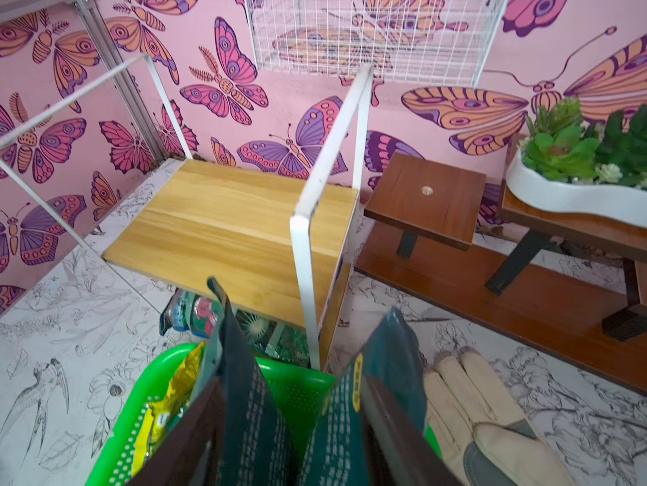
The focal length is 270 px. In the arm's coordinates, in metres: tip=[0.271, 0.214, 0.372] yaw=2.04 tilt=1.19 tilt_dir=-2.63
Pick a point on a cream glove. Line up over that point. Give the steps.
Cream glove: pixel (493, 451)
Going straight down, the gripper lands at: (312, 446)
Error right in the picture: about 0.221 m
Error up in the picture: about 0.018 m
Picture right, in the arm's axes = (cos(yaw), sin(yaw)) = (cos(2.04), sin(2.04)) = (-0.452, 0.892)
Picture up, in the arm's axes = (-sin(yaw), cos(yaw)) = (-0.892, -0.452)
Move = error right * picture right + error up * picture up = 0.221 * (-0.452, 0.892) + 0.018 * (-0.892, -0.452) = (-0.116, 0.189) m
Target = tip + move = (0.271, 0.214) + (-0.116, 0.189) = (0.155, 0.403) m
Length of the move = sqrt((-0.116)^2 + 0.189^2) = 0.222 m
Lined up before the move (within 0.02 m)? 0.222 >= 0.02, so no
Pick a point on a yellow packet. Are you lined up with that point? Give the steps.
Yellow packet: pixel (161, 410)
Going straight down, the gripper lands at: (312, 446)
Error right in the picture: about -0.166 m
Error up in the picture: about 0.039 m
Picture right, in the arm's axes = (cos(yaw), sin(yaw)) = (cos(2.04), sin(2.04)) = (-0.452, 0.892)
Picture up, in the arm's axes = (-sin(yaw), cos(yaw)) = (-0.892, -0.452)
Move = error right * picture right + error up * picture up = -0.166 * (-0.452, 0.892) + 0.039 * (-0.892, -0.452) = (0.040, -0.166) m
Target = tip + move = (0.271, 0.214) + (0.040, -0.166) = (0.311, 0.048) m
Length of the move = sqrt(0.040^2 + (-0.166)^2) = 0.171 m
Lined up (within 0.02 m)? 0.171 >= 0.02, so no
